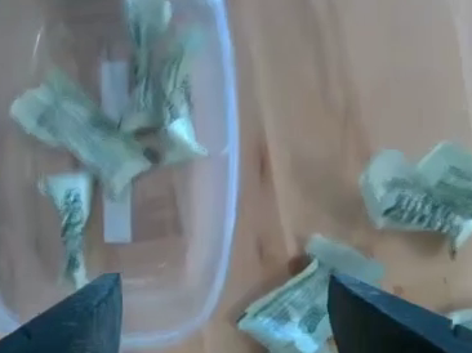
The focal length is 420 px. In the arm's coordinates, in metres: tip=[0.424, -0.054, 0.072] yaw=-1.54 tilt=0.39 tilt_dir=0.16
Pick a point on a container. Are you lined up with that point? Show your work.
Container: at (45, 28)
Where the gripper would land: (223, 264)
Error right in the picture ~ -0.078 m
Error up in the picture ~ 0.104 m
Picture right, in the arm's axes = (cos(yaw), sin(yaw)) = (cos(-1.54), sin(-1.54)) = (0.031, -1.000)
Picture up, in the arm's axes = (-sin(yaw), cos(yaw)) = (1.000, 0.031)
Move = error right * picture right + error up * picture up = -0.078 * (0.031, -1.000) + 0.104 * (1.000, 0.031) = (0.102, 0.081) m
Goal = tip + move = (0.424, -0.054) + (0.102, 0.081) = (0.526, 0.027) m
Length of the move = sqrt(0.102**2 + 0.081**2) = 0.130 m
Lined up (within 0.02 m)? 0.130 >= 0.02, so no
